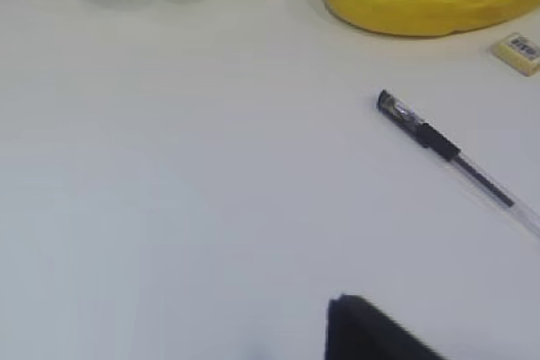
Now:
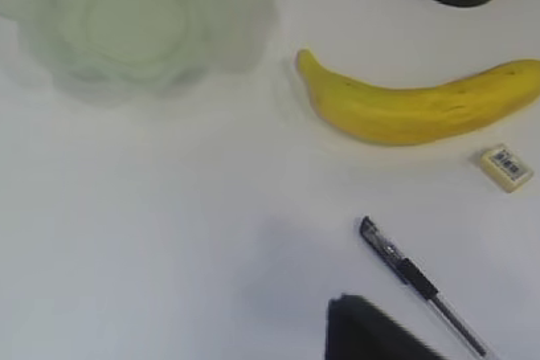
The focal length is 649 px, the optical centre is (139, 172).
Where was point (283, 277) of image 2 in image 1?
[301, 142]
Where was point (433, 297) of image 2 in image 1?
[455, 156]
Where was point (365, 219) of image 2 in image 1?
[383, 92]
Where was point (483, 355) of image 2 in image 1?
[512, 205]
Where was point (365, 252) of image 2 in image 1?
[385, 123]
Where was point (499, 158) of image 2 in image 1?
[515, 42]
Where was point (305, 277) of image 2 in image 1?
[323, 142]
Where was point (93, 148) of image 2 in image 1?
[112, 41]
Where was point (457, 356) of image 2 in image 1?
[483, 208]
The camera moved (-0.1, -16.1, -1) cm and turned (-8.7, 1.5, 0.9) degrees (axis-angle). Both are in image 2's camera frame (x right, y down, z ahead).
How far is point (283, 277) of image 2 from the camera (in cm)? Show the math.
Same point in image 1: (301, 142)
Lens distortion: small
With the camera's turn undone = (301, 142) rotated by (8.7, -1.5, -0.9) degrees = (285, 40)
Shift in y = 40 − 277 = -237 px
Pixels from centre = 40 − 172 = -132 px
Depth = (focal length × move down − pixels from centre × move ahead) ÷ shift = (649 × (-16.1) − (-132) × (-1)) ÷ (-237) = (-10448.9 − 132) ÷ (-237) = -10580.9 ÷ (-237) = 44.6 cm
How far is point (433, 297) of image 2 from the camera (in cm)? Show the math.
Same point in image 1: (455, 156)
Lens distortion: small
With the camera's turn undone = (455, 156) rotated by (8.7, -1.5, -0.9) degrees = (438, 52)
Shift in y = 52 − 297 = -245 px
Pixels from centre = 52 − 172 = -120 px
Depth = (focal length × move down − pixels from centre × move ahead) ÷ shift = (649 × (-16.1) − (-120) × (-1)) ÷ (-245) = (-10448.9 − 120) ÷ (-245) = -10568.9 ÷ (-245) = 43.1 cm
